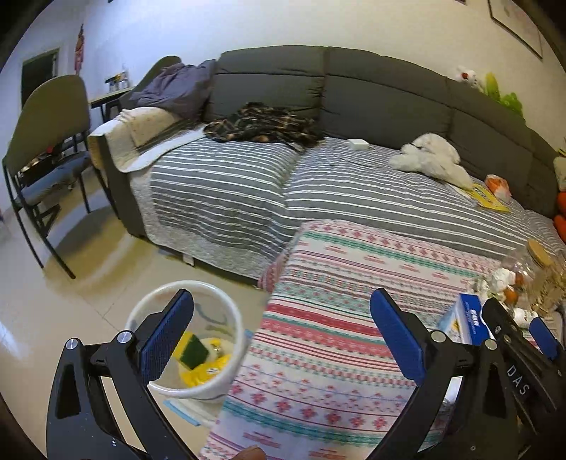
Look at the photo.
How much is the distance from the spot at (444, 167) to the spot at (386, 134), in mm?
320 mm
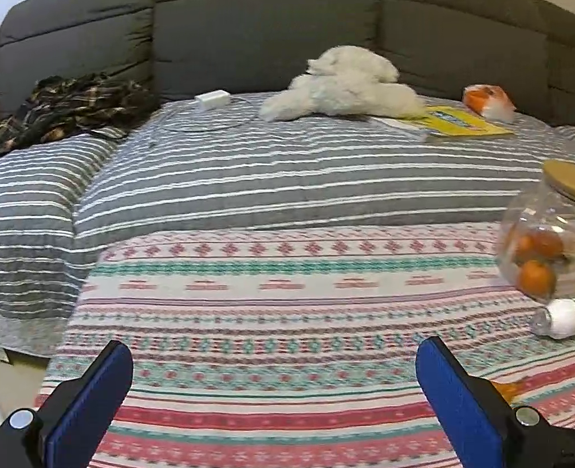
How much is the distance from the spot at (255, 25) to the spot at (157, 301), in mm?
721 mm
